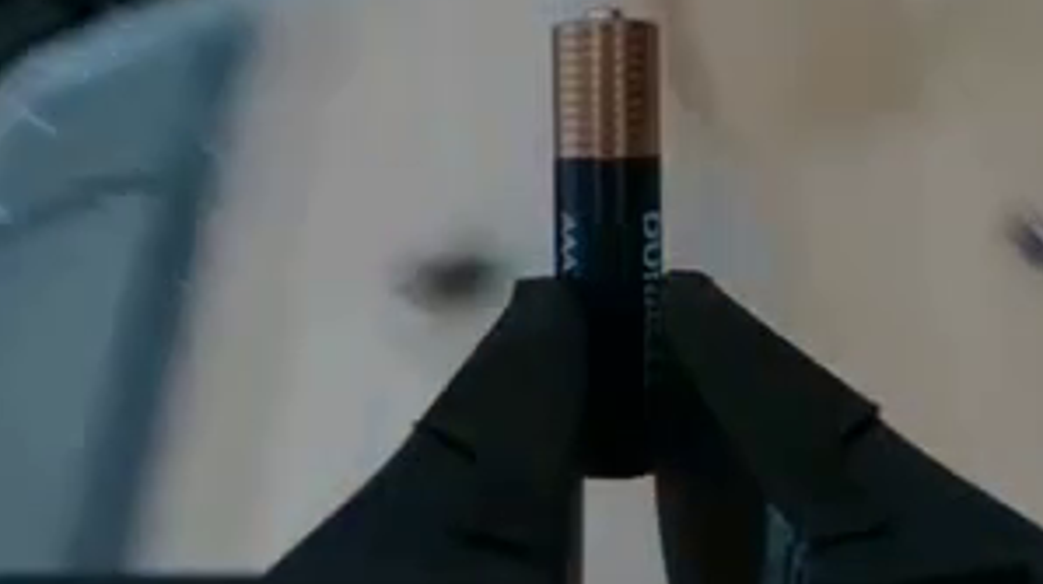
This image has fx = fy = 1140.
1. How far is the black-and-copper battery from where the picture was taken? Use cm.
10.9
2. Give the true size of the black-and-copper battery along its longest axis. Use cm.
4.3
